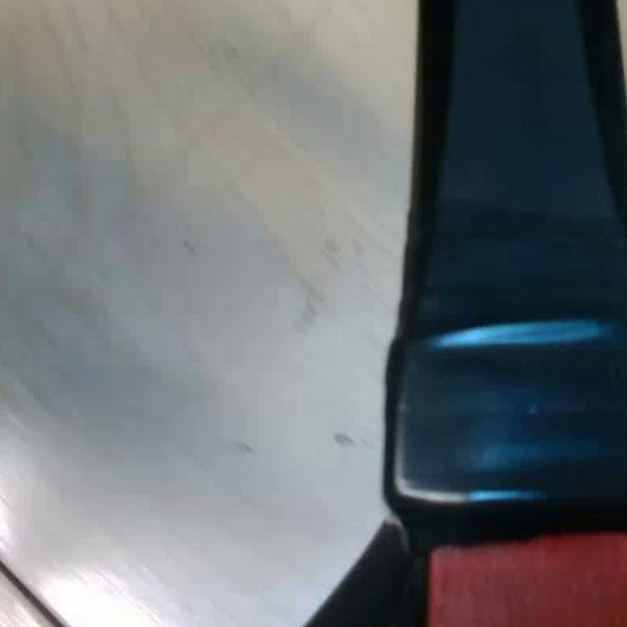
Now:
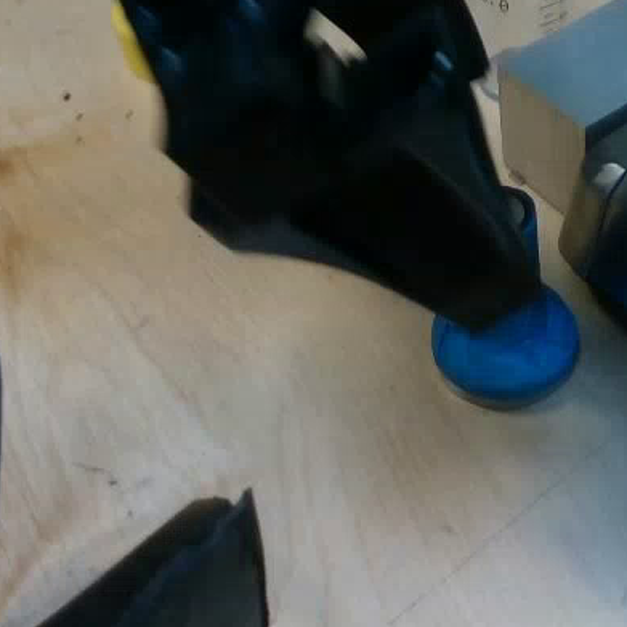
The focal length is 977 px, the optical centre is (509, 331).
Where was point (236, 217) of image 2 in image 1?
moved
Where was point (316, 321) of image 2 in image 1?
out of view
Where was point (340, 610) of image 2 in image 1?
[146, 163]
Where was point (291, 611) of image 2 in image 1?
[96, 171]
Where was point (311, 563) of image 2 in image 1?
[106, 125]
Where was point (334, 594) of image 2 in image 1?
[136, 150]
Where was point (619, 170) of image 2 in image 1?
out of view
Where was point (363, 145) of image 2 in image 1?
moved
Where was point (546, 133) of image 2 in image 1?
out of view
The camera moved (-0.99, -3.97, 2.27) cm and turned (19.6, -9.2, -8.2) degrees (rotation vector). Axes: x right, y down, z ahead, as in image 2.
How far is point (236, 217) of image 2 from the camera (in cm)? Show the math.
In image 1: it moved, so can't triangulate
Estimated depth ≈ 16.9 cm
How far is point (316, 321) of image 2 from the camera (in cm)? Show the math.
In image 1: out of view, so can't triangulate
Estimated depth ≈ 36.2 cm
